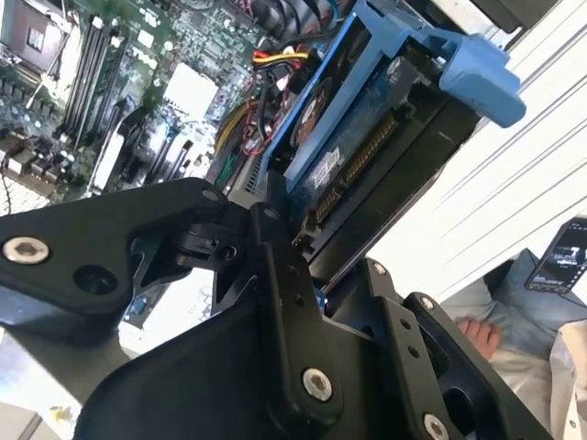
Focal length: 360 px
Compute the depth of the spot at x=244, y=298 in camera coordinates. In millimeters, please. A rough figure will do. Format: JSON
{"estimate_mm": 89}
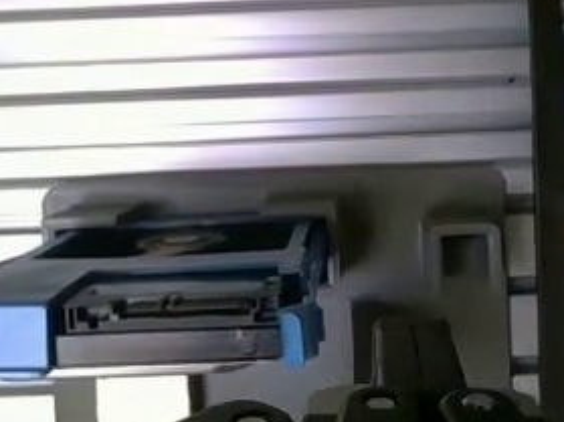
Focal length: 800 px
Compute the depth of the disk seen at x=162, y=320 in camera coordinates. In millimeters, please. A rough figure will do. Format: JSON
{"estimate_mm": 236}
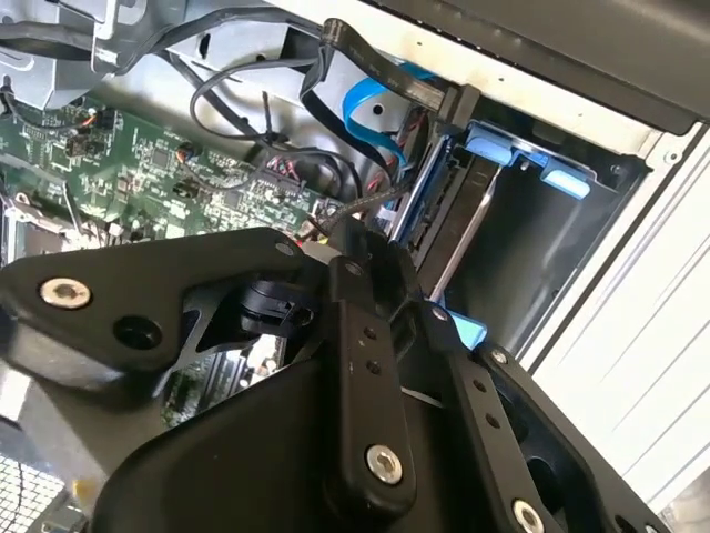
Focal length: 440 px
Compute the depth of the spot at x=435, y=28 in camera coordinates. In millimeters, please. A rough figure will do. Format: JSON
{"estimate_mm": 137}
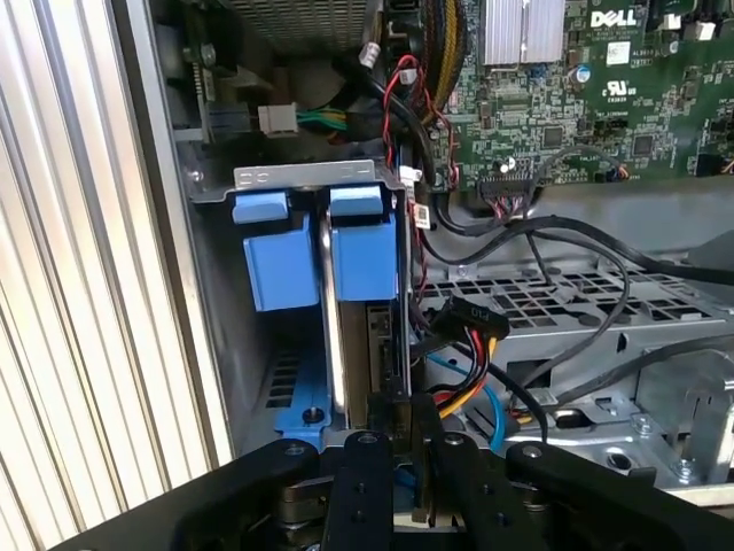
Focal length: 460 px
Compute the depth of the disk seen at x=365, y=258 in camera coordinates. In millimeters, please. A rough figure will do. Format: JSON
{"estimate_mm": 153}
